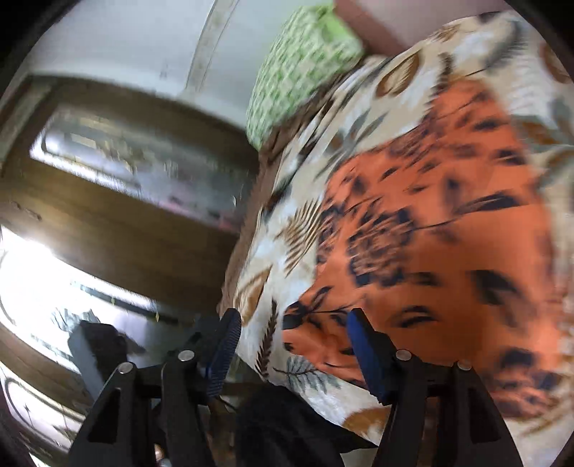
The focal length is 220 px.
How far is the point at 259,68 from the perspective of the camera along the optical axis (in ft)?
2.57

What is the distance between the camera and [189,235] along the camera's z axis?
967mm

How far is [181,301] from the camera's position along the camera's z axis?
91.0 cm

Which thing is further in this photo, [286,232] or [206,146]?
[206,146]

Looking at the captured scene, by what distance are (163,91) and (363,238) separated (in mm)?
1394

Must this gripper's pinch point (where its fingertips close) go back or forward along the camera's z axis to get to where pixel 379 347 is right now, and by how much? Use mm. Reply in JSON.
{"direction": "back", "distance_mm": 47}

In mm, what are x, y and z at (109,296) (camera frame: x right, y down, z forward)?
(-817, 198, 729)

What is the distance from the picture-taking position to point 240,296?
48.2cm

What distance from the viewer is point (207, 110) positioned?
1029mm

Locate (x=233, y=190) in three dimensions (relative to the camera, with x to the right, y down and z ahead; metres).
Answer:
(-0.310, -0.330, 1.118)

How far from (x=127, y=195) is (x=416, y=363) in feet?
3.76

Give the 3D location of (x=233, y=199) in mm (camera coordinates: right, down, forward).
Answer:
(-303, -278, 1117)

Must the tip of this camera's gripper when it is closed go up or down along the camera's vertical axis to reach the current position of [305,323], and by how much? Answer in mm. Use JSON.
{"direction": "down", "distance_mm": 26}

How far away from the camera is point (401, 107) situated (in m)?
0.25

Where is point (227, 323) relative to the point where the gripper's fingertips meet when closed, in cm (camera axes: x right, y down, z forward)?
(-3.1, -0.3, -3.3)

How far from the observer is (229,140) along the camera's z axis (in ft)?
3.62

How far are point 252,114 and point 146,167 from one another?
24.08 inches

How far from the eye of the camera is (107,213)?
2.454 feet

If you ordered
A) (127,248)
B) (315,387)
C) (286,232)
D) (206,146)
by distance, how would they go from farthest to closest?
(206,146) → (127,248) → (286,232) → (315,387)

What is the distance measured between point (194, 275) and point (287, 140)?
72.0cm

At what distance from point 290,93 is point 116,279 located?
1.00 meters

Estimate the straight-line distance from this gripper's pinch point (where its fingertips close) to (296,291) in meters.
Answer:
0.17

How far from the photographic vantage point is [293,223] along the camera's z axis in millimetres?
399

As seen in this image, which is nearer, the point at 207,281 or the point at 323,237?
the point at 323,237

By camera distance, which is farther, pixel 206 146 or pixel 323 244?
pixel 206 146

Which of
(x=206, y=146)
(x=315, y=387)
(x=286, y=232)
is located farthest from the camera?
(x=206, y=146)

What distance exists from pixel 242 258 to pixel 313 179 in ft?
0.94
